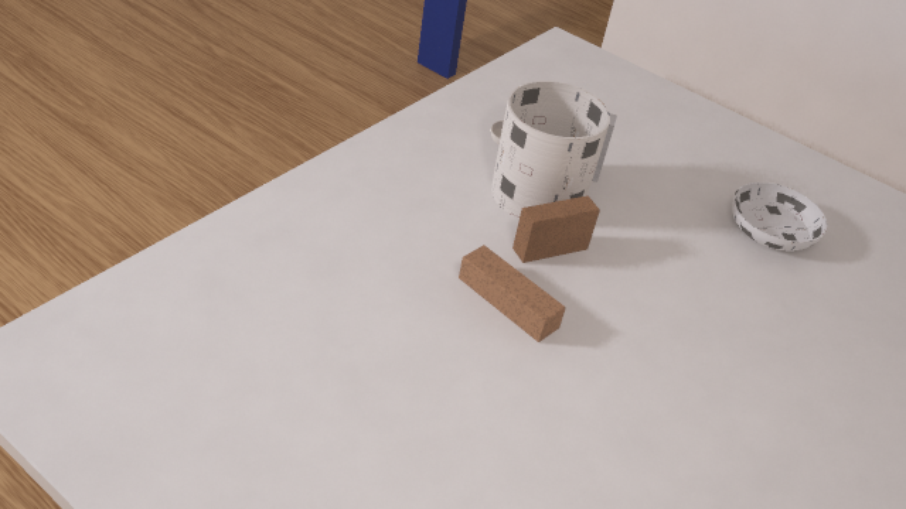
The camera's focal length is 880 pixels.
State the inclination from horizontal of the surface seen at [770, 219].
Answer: roughly 0 degrees
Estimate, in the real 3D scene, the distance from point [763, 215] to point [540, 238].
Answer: roughly 31.5 cm
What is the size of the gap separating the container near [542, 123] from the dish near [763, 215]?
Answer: roughly 17.3 cm
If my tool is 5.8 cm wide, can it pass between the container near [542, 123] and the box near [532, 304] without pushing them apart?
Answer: yes
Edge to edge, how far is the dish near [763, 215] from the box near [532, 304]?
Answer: roughly 28.5 cm
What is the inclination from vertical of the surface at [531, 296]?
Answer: roughly 90 degrees
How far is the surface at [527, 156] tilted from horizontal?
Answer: roughly 90 degrees
